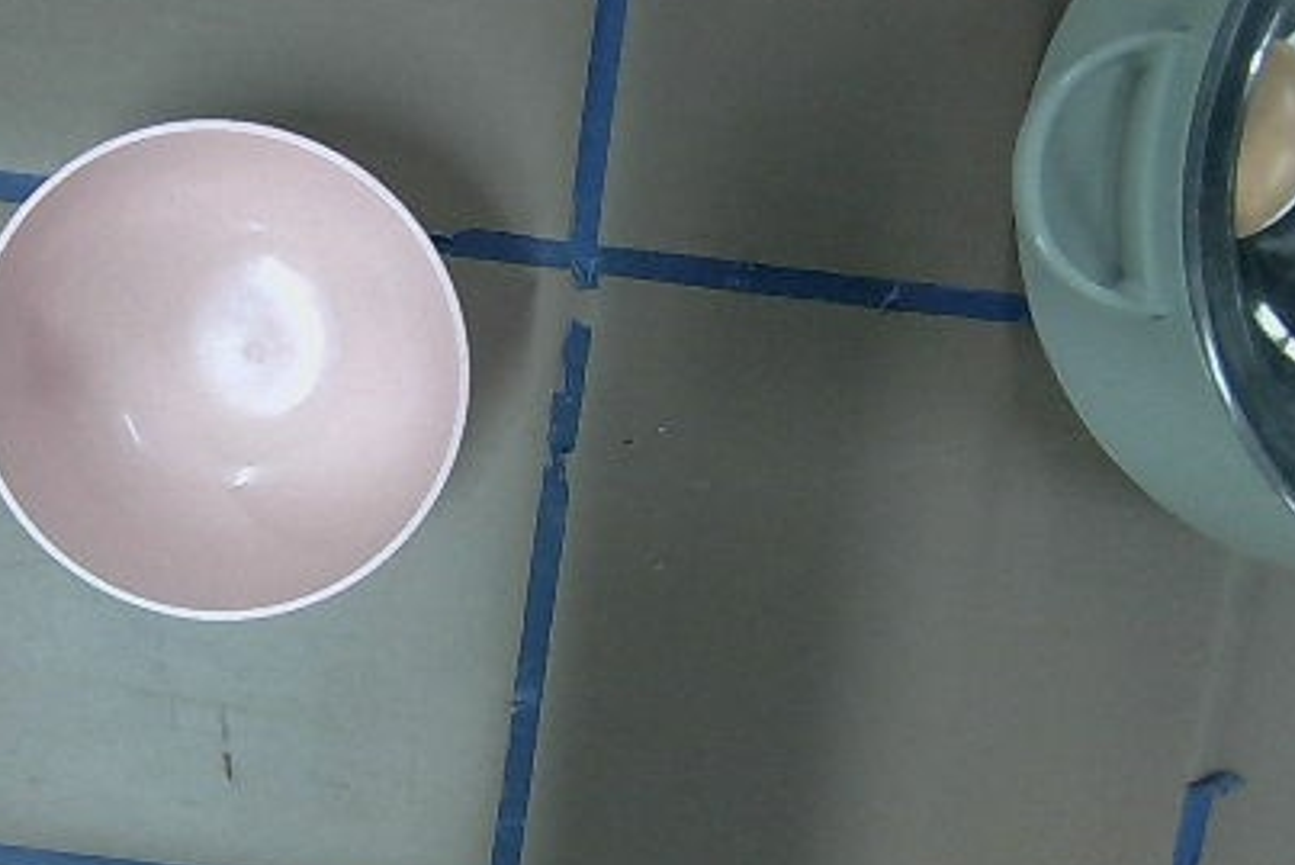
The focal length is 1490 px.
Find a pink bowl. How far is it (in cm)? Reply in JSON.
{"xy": [220, 339], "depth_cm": 49.8}
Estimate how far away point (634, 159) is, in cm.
49.3
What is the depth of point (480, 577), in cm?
51.4
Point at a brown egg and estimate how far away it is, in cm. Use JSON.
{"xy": [1283, 107], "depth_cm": 41.6}
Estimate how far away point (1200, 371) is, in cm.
37.1
